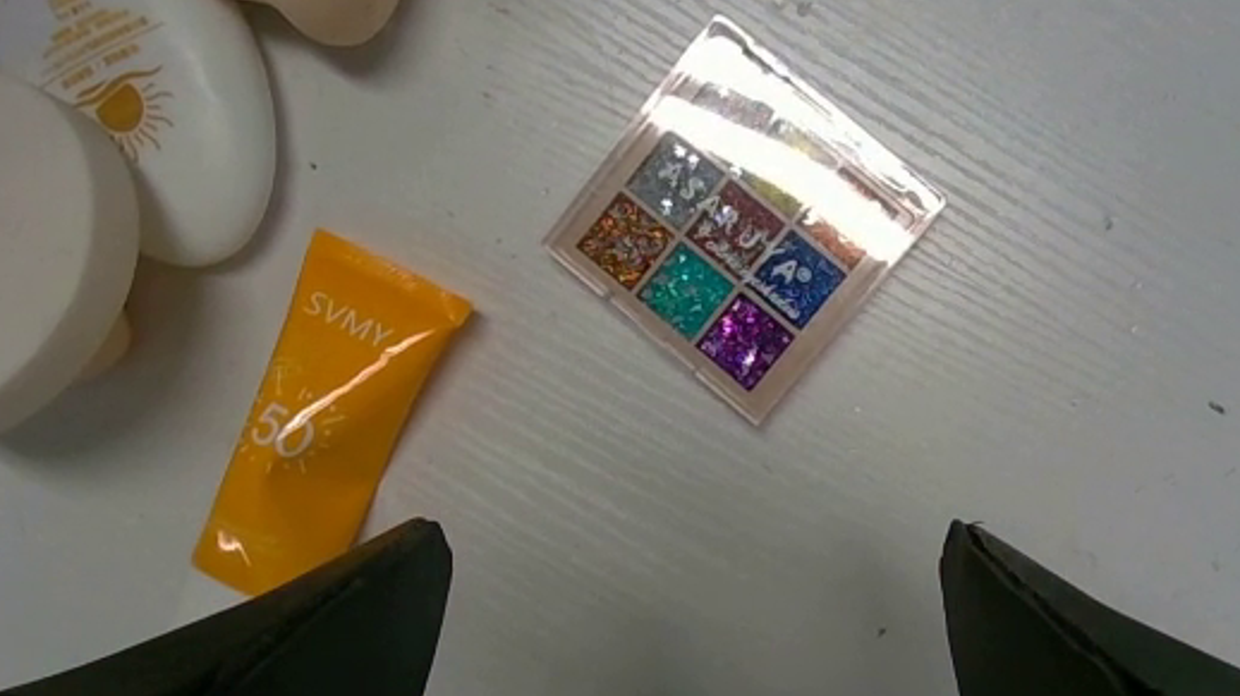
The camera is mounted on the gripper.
Moving the white egg-shaped bottle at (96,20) horizontally to reach the square glitter palette: right or left?
right
Which way does the square glitter palette have to go in the picture to reach the white egg-shaped bottle? Up or down?
up
Is the width of the square glitter palette shorter than 0.04 meters? Return a boolean.
false
